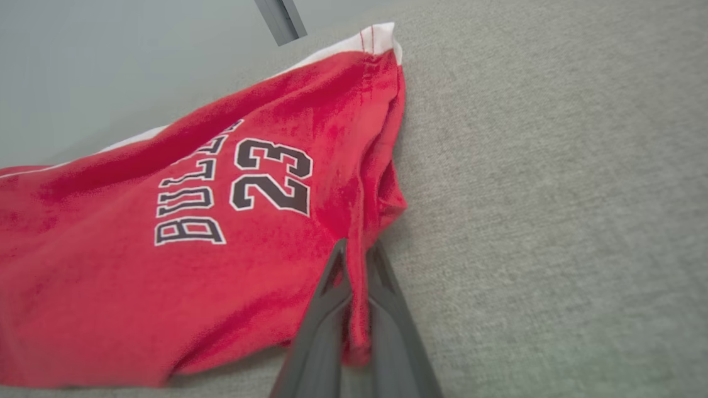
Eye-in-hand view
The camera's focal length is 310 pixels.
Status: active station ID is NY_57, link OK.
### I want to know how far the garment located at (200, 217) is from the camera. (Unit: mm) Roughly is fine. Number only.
116

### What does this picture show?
It shows a red jersey-style garment on a grey surface, with dark gripper fingers at one of its folds.

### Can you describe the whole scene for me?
A red garment with white trim and dark lettering outlined in white lies on a grey, fabric-like surface. Dark gripper fingers reach in from the bottom edge, right by a fold of the red fabric. A plain pale grey area fills the upper left, with a darker grey strip at the top.

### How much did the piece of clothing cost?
I can't tell from the photo.

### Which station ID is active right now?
The active station ID is NY_57.

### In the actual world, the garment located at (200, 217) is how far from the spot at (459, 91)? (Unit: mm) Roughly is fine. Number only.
124

